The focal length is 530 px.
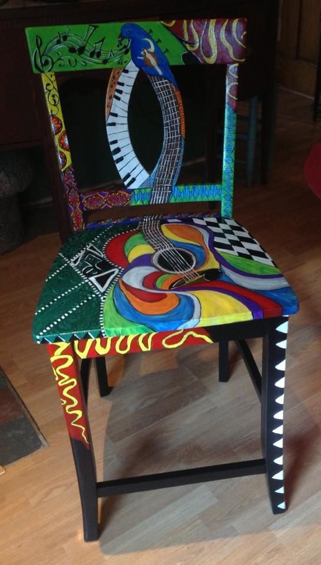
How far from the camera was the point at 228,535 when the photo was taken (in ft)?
3.35

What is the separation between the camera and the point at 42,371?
1413 millimetres

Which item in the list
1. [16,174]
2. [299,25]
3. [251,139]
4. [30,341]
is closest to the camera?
[30,341]

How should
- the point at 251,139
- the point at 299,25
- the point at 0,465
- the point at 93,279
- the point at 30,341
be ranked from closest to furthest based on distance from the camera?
the point at 93,279 → the point at 0,465 → the point at 30,341 → the point at 251,139 → the point at 299,25

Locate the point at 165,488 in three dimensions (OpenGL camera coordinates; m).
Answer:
(0.01, -0.43, -1.11)

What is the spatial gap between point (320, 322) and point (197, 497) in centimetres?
67

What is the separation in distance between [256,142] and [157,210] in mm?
711

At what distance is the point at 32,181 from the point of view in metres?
2.14

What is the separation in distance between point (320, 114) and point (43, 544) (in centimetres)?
273

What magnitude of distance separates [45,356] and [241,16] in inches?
51.4

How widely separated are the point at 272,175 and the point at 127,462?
1618 millimetres

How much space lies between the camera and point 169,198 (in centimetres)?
105

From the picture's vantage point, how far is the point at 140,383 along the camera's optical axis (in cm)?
137

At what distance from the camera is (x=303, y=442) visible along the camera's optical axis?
1186 mm

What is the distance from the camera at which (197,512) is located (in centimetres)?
106

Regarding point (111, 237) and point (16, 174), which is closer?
point (111, 237)

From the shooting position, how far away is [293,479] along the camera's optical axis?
1.11 metres

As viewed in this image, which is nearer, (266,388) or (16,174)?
(266,388)

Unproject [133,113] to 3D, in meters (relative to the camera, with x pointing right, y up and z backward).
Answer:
(-0.11, 0.69, -2.15)

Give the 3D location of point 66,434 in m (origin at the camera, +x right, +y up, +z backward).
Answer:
(-0.22, -0.35, -1.24)

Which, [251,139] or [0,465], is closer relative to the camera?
[0,465]

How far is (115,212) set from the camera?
84.2 inches

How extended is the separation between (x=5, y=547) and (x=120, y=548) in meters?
0.22
